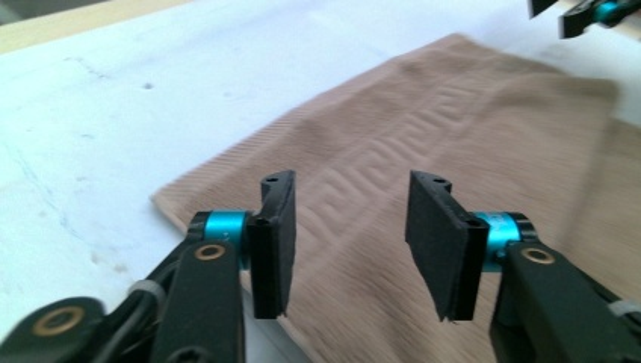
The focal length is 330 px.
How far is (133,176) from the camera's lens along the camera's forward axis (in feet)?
0.64

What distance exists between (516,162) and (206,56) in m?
0.26

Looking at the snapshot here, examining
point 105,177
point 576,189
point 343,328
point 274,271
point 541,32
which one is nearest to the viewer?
point 274,271

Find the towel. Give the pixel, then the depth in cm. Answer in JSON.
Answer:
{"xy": [422, 142], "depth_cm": 24.7}

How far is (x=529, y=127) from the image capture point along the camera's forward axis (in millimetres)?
279

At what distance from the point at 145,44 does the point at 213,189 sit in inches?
6.54

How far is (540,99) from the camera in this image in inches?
12.03

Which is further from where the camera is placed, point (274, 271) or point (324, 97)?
point (324, 97)

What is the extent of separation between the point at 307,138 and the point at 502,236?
17.0 centimetres

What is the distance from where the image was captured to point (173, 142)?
0.21m

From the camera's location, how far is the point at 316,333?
15.6 centimetres

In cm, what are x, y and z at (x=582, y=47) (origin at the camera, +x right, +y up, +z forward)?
(31.5, 16.1, 39.2)

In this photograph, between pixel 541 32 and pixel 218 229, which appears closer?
pixel 218 229

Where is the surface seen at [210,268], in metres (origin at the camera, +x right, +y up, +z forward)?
(-0.022, -0.017, 0.064)

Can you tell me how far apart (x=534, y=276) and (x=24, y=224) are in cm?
22.1

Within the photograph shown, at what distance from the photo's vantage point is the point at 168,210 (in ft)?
0.60

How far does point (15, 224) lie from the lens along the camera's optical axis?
0.17 m

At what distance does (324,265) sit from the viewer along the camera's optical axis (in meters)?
0.18
